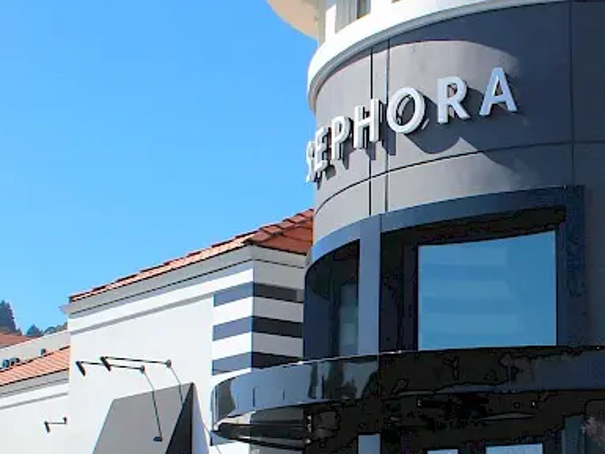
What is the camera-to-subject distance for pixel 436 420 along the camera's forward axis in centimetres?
1871

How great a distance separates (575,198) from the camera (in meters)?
18.0

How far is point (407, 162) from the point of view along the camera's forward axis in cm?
1964

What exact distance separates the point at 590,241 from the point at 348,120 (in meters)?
4.42

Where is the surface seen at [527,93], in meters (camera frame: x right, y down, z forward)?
(2.84, -1.69, 18.65)

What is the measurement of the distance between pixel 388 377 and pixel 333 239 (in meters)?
3.76

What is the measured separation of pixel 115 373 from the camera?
25624mm

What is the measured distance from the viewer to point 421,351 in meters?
17.5

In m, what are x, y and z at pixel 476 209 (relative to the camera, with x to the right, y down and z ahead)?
(2.19, -0.22, 18.55)

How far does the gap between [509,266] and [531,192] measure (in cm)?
110

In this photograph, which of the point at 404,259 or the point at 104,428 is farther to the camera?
the point at 104,428

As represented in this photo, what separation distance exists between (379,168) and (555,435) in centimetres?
452

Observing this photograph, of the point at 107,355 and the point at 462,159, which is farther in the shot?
the point at 107,355

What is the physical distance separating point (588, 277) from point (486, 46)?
134 inches

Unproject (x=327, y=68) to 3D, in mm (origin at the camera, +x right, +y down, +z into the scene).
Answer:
(369, -2314, 21657)

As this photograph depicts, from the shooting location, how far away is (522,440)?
1813cm

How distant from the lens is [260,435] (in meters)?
21.0

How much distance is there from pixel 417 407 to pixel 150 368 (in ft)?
24.9

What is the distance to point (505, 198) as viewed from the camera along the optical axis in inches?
723

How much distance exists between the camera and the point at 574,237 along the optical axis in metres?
17.9

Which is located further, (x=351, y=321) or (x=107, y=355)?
(x=107, y=355)
